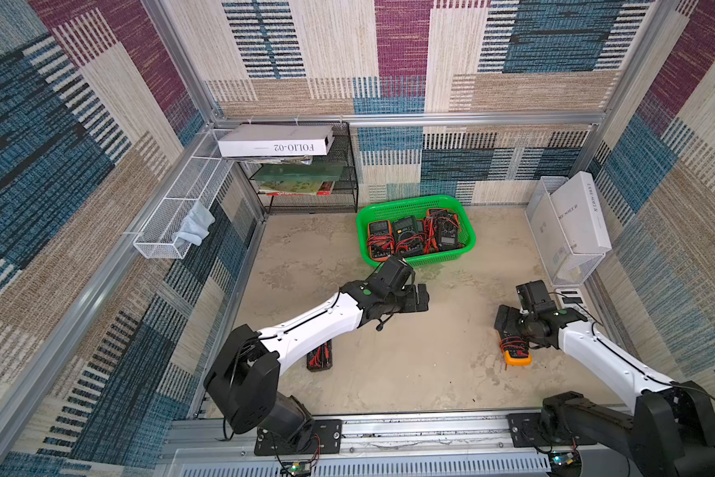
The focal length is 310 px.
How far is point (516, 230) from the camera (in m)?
1.156
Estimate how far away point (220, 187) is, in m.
0.825
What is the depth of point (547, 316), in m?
0.636
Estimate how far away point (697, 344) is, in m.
0.701
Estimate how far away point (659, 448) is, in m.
0.405
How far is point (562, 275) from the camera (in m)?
0.981
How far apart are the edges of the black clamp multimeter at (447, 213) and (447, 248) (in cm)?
11.5
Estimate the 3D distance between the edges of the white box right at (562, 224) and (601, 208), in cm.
11.3
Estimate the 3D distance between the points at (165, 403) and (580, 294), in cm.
117.6
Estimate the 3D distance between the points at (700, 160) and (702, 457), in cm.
59.0
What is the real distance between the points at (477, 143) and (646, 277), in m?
0.627
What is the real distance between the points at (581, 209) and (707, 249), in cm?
31.1
